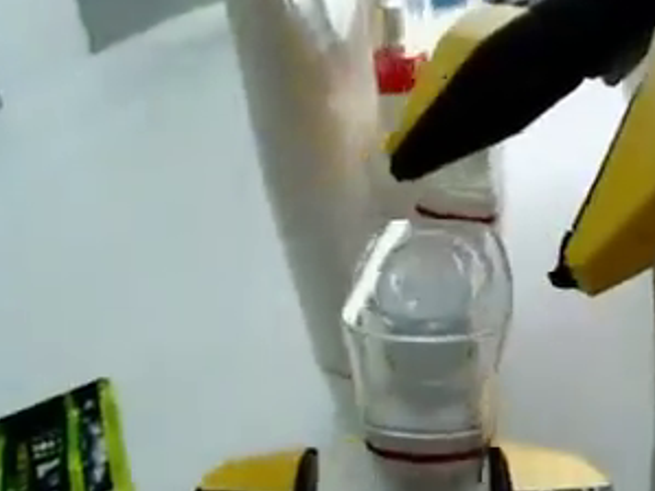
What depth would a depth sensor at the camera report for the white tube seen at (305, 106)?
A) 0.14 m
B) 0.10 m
B) 0.10 m
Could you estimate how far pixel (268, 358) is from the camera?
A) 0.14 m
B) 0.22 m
B) 0.22 m
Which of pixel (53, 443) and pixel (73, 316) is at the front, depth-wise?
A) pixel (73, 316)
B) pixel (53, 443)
B) pixel (53, 443)
